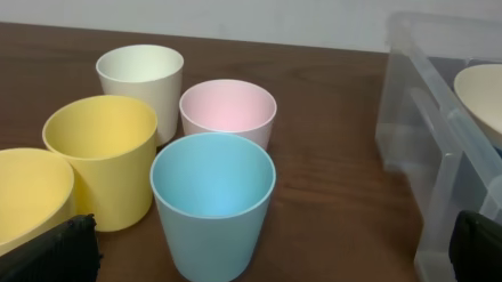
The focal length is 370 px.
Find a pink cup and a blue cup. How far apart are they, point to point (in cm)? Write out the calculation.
Pink cup: at (225, 105), depth ≈ 33.5 cm
Blue cup: at (212, 170), depth ≈ 27.3 cm
Gap in the image plane ≈ 4.7 cm
Depth gap = 33.5 - 27.3 = 6.2 cm
Total distance = √(gap in the image plane² + depth gap²) = √(4.7² + 6.2²) = 7.8 cm
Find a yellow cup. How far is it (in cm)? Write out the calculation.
Location: (98, 130)
Opposite edges: (85, 98), (143, 216)
Size in the image = √((143 - 85)² + (216 - 98)²) = 131 px
True size ≈ 10.2 cm
Distance from the camera = focal length · true size / size in the image = 370 · 10.2 / 131 = 28.8 cm
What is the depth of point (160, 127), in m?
0.352
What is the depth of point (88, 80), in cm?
46.9
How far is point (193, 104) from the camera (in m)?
0.313
